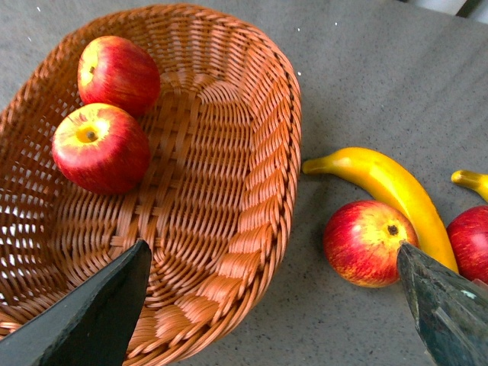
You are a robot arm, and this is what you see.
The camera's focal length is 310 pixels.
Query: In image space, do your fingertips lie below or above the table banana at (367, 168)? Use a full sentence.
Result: The fingertips appear below the table banana at (367, 168) in the image.
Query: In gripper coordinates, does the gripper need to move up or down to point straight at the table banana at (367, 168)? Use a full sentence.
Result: In the gripper's frame, the vertical direction toward the table banana at (367, 168) is down.
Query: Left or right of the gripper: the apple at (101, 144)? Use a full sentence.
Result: To grasp the apple at (101, 144), the jaws have to slide left.
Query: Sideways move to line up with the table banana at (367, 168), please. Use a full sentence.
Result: The lateral shift required before the jaws line up with the table banana at (367, 168) is 11.4 cm to the right.
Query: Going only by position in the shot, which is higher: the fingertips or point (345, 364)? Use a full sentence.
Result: The fingertips are higher in the shot.
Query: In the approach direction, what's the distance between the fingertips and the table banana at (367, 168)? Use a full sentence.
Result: The table banana at (367, 168) lies ahead of the gripper tips, along the gripper axis, by 19.4 cm.
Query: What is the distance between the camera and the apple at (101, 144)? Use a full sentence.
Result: The distance from the camera to the apple at (101, 144) is 22.7 cm.
